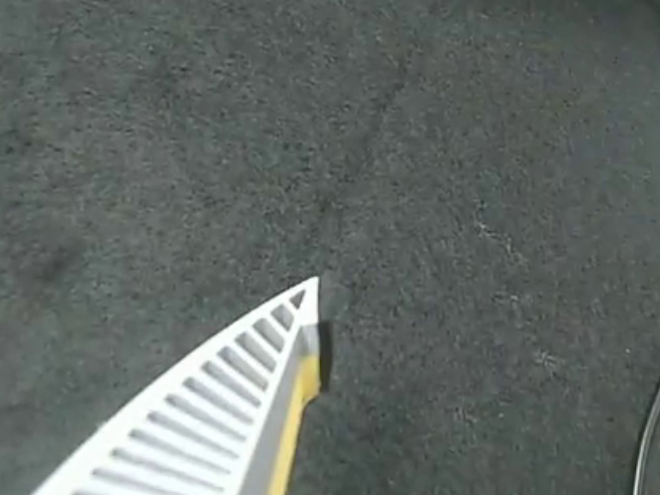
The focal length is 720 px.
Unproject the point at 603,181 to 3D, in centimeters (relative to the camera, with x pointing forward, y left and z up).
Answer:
(23.4, -9.1, 2.2)

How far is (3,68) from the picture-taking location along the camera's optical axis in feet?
0.665

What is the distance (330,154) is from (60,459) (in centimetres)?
10.7

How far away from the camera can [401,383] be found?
18.0cm

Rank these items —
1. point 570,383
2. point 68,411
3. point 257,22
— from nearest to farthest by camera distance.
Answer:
point 68,411, point 570,383, point 257,22

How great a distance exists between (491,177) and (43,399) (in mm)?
139

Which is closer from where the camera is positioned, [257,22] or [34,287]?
[34,287]

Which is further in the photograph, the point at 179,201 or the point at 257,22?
the point at 257,22

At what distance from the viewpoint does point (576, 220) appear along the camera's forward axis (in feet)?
0.728

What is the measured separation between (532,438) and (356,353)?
0.158 feet

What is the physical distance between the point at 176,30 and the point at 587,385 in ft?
0.527

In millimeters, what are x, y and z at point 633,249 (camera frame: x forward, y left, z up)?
(221, -95, -1)

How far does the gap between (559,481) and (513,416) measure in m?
0.018

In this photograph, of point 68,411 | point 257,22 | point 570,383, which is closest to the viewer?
point 68,411

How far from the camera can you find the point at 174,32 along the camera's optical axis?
8.84 inches

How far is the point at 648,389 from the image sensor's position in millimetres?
196

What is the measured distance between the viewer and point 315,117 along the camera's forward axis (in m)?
0.219

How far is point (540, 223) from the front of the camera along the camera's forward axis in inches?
8.57

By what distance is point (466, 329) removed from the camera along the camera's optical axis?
0.631 feet

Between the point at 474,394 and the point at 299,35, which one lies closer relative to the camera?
the point at 474,394

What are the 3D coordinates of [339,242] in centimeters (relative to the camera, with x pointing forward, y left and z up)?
(19.7, -0.3, 0.1)

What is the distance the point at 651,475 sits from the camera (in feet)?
0.602

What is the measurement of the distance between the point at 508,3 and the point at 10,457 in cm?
22.8
